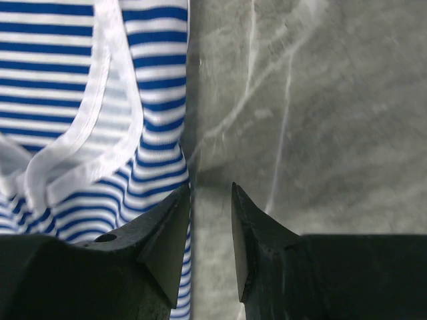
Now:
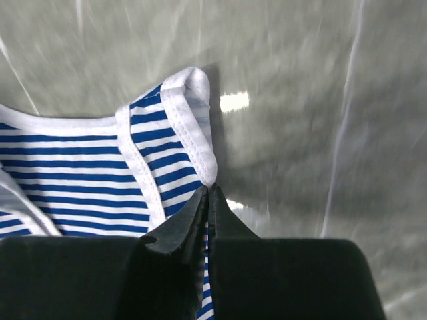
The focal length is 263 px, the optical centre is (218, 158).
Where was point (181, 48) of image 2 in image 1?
out of view
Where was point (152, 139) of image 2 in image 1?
out of view
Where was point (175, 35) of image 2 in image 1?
out of view
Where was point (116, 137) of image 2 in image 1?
out of view
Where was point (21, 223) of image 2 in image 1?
out of view
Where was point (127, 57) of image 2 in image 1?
out of view
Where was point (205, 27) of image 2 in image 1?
out of view
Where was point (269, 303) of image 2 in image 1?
on the gripper
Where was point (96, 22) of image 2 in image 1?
out of view
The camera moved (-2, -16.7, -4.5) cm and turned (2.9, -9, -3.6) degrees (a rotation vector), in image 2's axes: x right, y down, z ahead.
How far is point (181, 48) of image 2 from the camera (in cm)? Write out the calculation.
Match in image 1: out of view, so can't triangulate
Estimated depth ≈ 13.9 cm
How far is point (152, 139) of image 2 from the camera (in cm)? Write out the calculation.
Match in image 1: out of view, so can't triangulate
Estimated depth ≈ 15.1 cm
